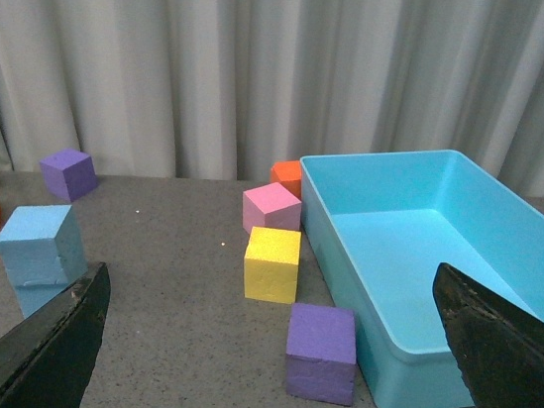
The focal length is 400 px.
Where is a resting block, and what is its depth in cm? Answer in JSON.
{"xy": [68, 174], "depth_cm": 62.5}
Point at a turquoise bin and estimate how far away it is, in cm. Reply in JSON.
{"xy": [385, 217], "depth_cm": 59.3}
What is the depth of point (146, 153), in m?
0.688
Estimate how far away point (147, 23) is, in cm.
57.8
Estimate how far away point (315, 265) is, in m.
0.504
